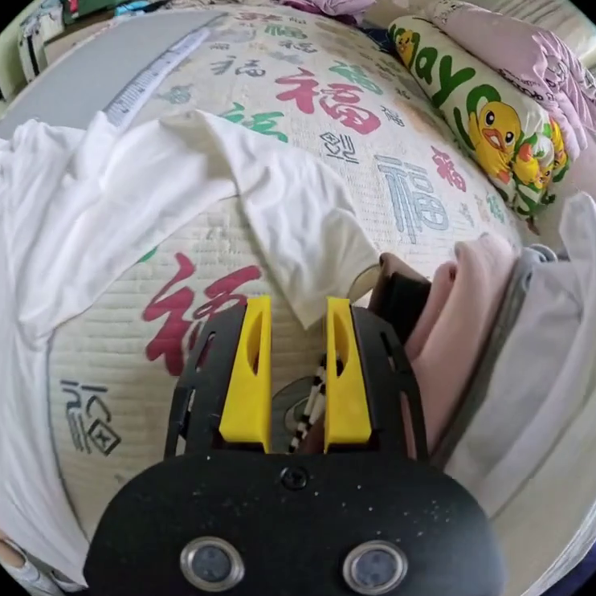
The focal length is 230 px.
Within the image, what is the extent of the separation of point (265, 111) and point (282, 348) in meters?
0.353

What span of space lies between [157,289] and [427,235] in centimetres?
38.6

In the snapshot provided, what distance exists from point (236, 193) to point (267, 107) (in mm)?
197

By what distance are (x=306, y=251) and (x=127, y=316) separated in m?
0.204

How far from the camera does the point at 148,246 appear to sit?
21.4cm

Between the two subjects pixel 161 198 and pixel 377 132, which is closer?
pixel 161 198

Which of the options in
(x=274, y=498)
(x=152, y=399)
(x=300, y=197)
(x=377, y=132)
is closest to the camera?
(x=274, y=498)

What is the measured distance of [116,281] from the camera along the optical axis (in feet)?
0.663

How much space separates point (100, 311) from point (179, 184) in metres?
0.168

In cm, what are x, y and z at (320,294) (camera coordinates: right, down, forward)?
(2.3, -0.4, 23.1)

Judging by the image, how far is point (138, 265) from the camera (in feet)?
0.695

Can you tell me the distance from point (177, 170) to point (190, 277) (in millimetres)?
139

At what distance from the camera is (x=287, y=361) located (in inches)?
8.98

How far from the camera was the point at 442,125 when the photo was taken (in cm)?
49.2

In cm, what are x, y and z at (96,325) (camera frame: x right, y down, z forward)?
(-21.6, 2.7, 18.6)

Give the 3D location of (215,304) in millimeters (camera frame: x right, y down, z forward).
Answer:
(-84, 6, 221)

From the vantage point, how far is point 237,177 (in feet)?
0.766

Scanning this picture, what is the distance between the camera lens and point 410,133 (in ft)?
1.311

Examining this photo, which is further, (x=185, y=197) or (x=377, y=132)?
(x=377, y=132)

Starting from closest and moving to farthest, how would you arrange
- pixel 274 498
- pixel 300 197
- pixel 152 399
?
pixel 274 498
pixel 152 399
pixel 300 197

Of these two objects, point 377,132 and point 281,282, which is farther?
point 377,132

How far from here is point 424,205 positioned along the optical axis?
34.1 cm

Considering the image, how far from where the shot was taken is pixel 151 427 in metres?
0.184
